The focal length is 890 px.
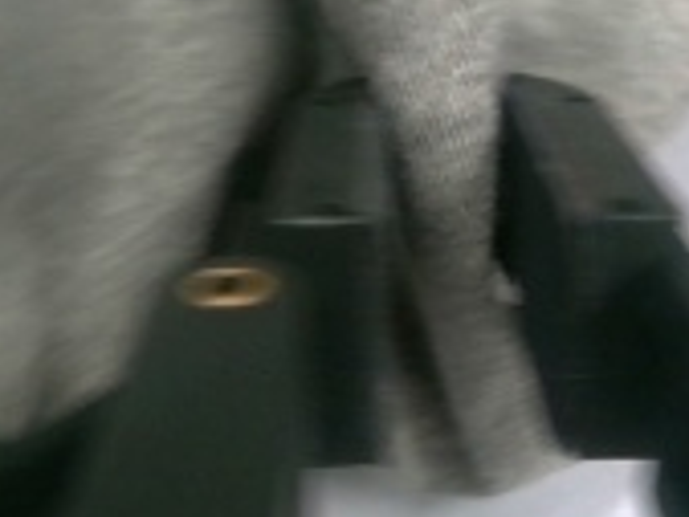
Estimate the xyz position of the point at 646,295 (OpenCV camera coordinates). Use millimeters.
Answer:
(29, 3, 83)

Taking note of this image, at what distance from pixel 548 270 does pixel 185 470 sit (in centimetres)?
4.6

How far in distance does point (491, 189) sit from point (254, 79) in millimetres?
36

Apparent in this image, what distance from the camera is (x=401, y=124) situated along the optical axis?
110 millimetres

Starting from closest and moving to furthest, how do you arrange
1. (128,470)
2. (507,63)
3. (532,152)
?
1. (128,470)
2. (532,152)
3. (507,63)

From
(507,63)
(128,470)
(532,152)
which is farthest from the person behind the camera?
(507,63)

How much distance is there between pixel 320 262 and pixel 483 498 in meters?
0.057

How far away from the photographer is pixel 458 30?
11.0 centimetres

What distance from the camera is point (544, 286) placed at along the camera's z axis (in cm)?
9.3

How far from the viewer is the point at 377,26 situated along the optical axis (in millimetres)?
110

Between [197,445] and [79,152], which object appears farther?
[79,152]

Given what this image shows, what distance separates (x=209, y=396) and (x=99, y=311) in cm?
4.8

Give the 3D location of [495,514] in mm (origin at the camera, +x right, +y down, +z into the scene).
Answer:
(22, 37, 128)

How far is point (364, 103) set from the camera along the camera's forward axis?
0.365 feet

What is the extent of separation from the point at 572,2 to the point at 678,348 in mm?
65

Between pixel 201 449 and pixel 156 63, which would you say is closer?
pixel 201 449

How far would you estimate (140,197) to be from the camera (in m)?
0.114

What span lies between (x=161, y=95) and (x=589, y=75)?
6.1cm

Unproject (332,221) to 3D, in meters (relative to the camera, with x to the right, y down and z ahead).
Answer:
(-0.001, -0.004, 0.086)

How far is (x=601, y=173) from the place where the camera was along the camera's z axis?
9.0 centimetres

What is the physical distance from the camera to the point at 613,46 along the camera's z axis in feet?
0.422

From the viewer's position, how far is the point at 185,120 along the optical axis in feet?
0.383
